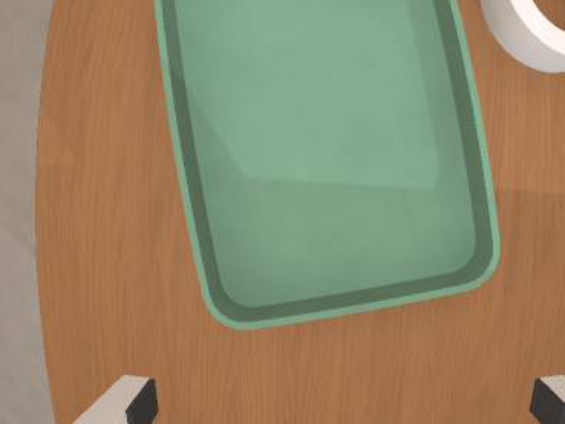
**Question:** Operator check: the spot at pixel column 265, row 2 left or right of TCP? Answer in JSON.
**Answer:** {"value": "left"}

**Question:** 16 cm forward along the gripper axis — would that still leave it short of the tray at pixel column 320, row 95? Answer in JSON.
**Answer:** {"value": true}

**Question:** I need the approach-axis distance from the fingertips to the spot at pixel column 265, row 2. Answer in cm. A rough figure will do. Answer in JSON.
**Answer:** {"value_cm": 21}

